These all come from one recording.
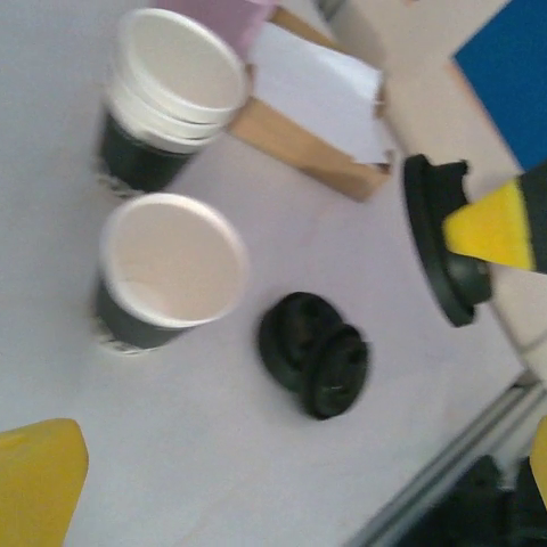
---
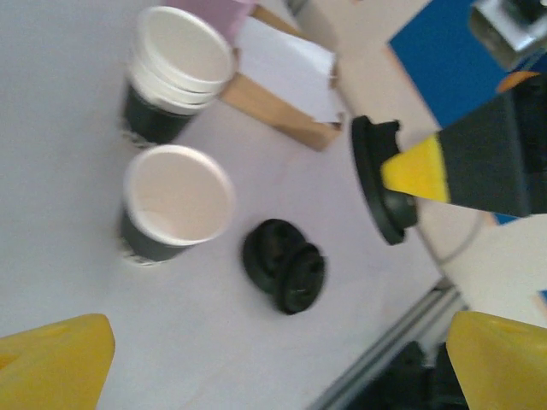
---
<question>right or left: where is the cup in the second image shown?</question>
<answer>left</answer>
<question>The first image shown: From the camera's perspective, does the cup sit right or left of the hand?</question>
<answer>left</answer>
